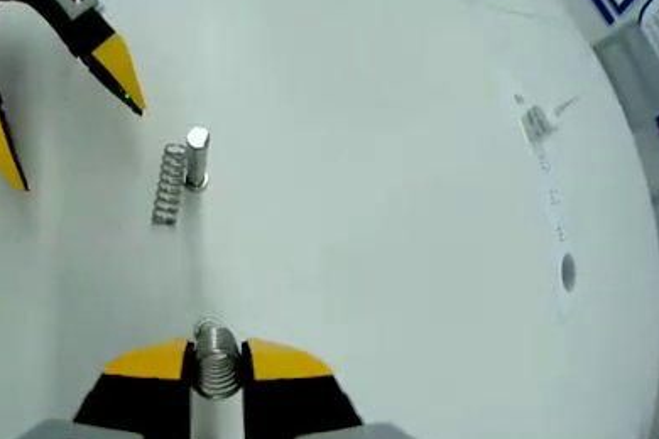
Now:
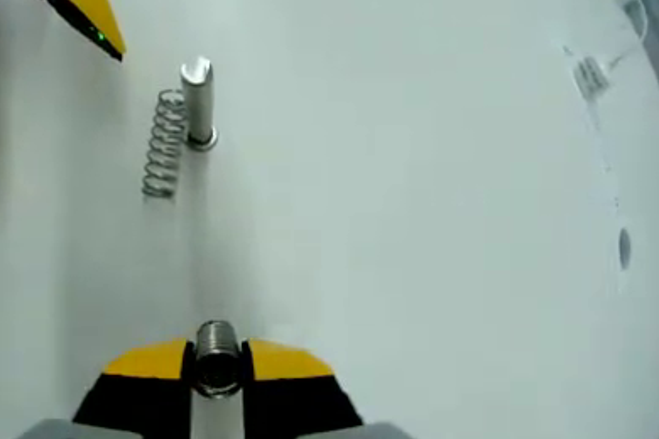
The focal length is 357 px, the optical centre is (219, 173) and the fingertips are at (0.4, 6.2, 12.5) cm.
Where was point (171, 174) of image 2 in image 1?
[173, 208]
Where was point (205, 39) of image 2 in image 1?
[203, 86]
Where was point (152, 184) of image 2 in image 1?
[159, 215]
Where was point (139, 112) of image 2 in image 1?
[150, 156]
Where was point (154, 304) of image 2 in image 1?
[154, 312]
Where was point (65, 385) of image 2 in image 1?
[65, 387]
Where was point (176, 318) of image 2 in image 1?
[174, 323]
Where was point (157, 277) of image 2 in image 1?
[158, 289]
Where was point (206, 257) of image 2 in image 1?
[199, 273]
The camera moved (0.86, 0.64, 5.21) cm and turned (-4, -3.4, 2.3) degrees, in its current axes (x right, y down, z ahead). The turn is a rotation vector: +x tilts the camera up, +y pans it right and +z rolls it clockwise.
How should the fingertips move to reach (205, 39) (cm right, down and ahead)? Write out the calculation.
Match in image 1: (203, 86)
Lens distortion: too large to triangulate
Depth by eye ≈ 19.6 cm
Right of the camera ≈ -0.8 cm
Down from the camera ≈ -7.7 cm
Offset = (right, down, depth) - fingertips = (-0.8, -7.7, 19.6) - (0.4, 6.2, 12.5) = (-1.2, -13.9, 7.1) cm
Between the fingers? no
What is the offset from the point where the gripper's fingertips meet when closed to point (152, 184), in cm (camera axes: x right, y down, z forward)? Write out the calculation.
Match in image 1: (159, 215)
Lens distortion: small
With the camera's turn undone = (159, 215) rotated by (4, 3.4, -2.3) degrees = (182, 192)
Disparity in x = 182 - 152 = 30 px
Pixels from centre = 182 - 219 = -37 px
Depth = (focal length · move right - pixels from centre · move ahead) / disparity = (357 · 0.86 - (-37) · 5.21) / 30 = (307.02 - (-192.77)) / 30 = 499.79 / 30 = 16.7 cm
Right of the camera = (x - centre x) · depth / focal length = (152 - 219) · 16.7 / 357 = -3.1 cm
Down from the camera = (y - centre y) · depth / focal length = (184 - 173) · 16.7 / 357 = 0.5 cm
Offset = (right, down, depth) - fingertips = (-3.1, 0.5, 16.7) - (0.4, 6.2, 12.5) = (-3.5, -5.7, 4.2) cm
Between the fingers? no
